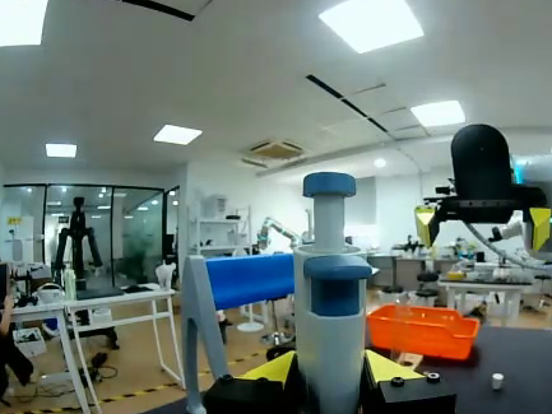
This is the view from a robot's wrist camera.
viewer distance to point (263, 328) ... 10 ft.
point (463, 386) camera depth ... 1 ft.
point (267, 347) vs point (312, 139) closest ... Point (267, 347).
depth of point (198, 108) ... 10 ft.
